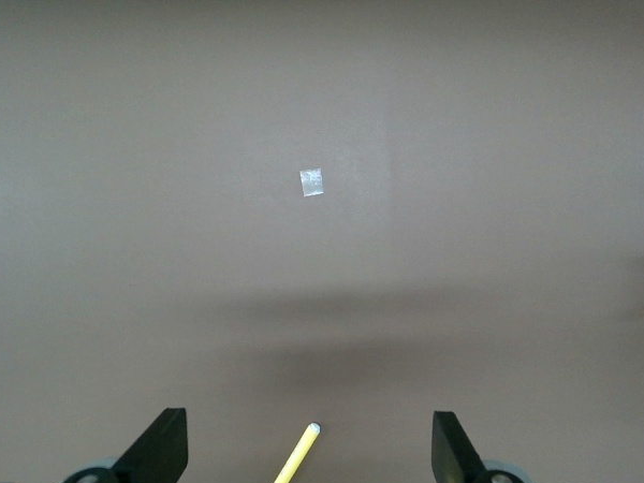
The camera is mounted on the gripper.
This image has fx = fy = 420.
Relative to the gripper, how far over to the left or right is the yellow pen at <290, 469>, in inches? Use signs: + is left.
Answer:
+1.9
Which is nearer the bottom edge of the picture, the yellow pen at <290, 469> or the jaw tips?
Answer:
the yellow pen at <290, 469>
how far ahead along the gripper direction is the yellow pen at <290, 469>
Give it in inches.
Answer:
13.1
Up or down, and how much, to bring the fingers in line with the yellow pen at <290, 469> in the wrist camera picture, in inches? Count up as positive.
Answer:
-8.9
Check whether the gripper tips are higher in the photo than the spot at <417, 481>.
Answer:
yes
